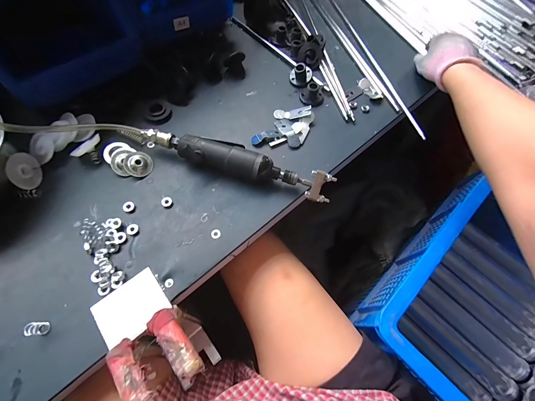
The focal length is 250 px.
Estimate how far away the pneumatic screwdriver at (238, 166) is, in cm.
37.1
